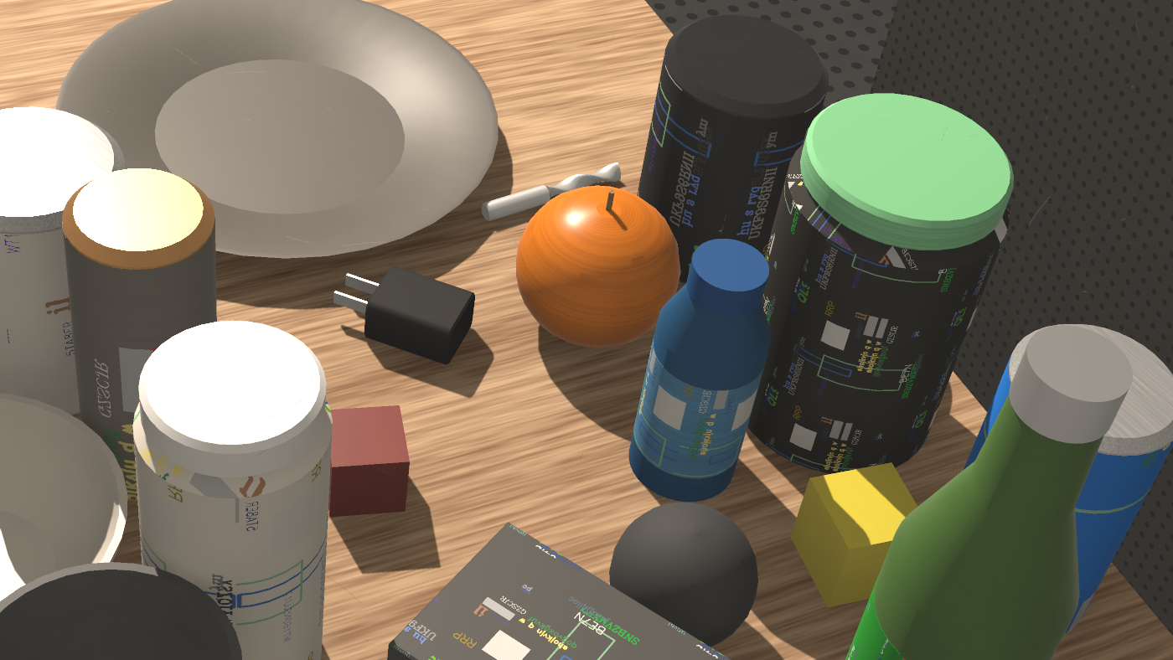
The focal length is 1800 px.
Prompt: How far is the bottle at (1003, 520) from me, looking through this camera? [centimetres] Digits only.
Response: 52.9

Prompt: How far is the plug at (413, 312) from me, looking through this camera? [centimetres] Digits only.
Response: 78.2

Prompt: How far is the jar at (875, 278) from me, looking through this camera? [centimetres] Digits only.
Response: 69.1

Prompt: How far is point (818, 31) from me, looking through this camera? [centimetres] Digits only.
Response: 231.6

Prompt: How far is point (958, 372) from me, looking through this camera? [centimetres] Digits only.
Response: 133.0

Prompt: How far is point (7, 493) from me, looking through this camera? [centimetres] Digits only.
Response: 70.1

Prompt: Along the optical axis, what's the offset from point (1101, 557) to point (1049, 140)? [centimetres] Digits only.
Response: 49.2

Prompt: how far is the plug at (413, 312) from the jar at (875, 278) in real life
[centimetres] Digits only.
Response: 20.7

